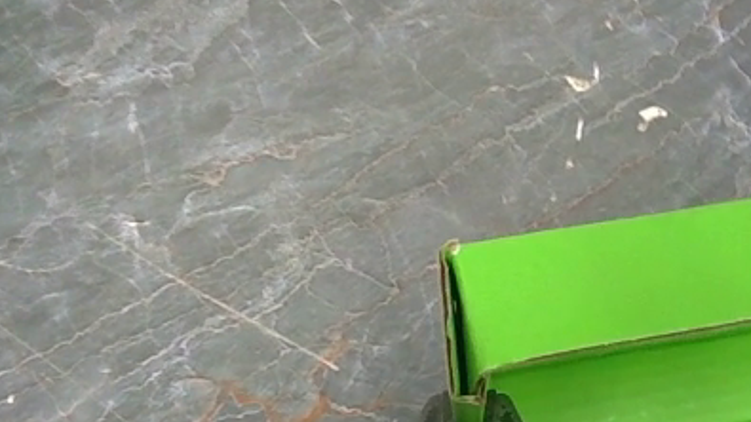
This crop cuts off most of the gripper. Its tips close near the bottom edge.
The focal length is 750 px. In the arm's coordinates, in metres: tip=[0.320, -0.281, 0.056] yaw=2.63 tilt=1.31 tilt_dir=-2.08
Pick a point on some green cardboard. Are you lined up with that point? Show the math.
Green cardboard: at (731, 371)
Going straight down, the gripper lands at: (471, 418)
Offset right in the picture: about 0.063 m
Offset up in the picture: about 0.022 m
Picture right, in the arm's axes = (cos(yaw), sin(yaw)) = (cos(2.63), sin(2.63)) = (-0.872, 0.490)
Picture up, in the arm's axes = (-sin(yaw), cos(yaw)) = (-0.490, -0.872)
Move = offset right * picture right + offset up * picture up = 0.063 * (-0.872, 0.490) + 0.022 * (-0.490, -0.872) = (-0.066, 0.012) m
Goal = tip + move = (0.320, -0.281) + (-0.066, 0.012) = (0.254, -0.269) m
Length of the move = sqrt((-0.066)^2 + 0.012^2) = 0.067 m
Lined up (within 0.02 m)? 0.067 >= 0.02, so no
